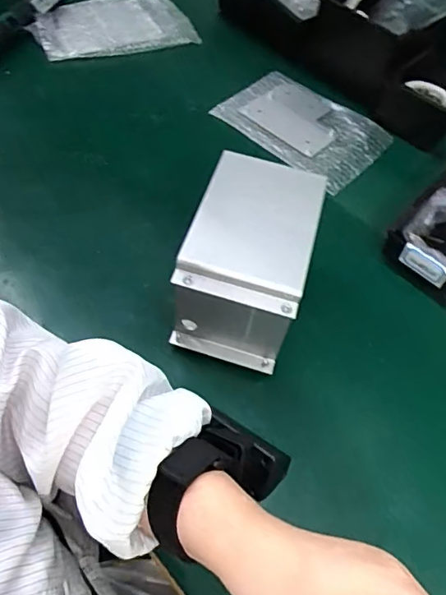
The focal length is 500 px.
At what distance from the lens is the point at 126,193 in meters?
0.620

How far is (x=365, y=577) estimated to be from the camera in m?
0.241

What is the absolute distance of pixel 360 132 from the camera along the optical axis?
27.79 inches

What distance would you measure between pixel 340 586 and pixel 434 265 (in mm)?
380

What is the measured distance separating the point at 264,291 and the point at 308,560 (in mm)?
204

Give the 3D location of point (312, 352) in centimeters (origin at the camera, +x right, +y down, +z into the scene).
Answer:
(8.8, 5.3, 49.9)

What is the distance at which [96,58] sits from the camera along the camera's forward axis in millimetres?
732

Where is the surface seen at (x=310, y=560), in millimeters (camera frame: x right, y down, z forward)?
(41, 125, 248)

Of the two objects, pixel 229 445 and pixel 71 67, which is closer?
pixel 229 445

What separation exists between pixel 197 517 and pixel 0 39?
2.335ft

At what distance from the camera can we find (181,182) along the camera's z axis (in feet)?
2.062

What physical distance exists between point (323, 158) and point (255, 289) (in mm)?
350

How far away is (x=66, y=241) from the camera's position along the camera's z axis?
0.537 meters

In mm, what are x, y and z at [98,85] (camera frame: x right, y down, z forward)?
(-188, -321, 733)

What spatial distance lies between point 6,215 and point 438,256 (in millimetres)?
484

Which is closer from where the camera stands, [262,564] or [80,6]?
[262,564]

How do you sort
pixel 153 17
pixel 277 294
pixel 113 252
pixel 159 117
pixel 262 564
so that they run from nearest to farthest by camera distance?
pixel 262 564, pixel 277 294, pixel 113 252, pixel 159 117, pixel 153 17

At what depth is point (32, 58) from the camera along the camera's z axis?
2.323 ft

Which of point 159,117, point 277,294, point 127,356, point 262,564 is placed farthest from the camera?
point 159,117

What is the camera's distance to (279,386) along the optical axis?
19.14 inches

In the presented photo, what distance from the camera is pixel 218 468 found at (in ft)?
0.990

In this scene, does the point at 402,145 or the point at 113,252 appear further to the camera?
the point at 402,145

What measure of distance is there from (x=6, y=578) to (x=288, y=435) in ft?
0.872
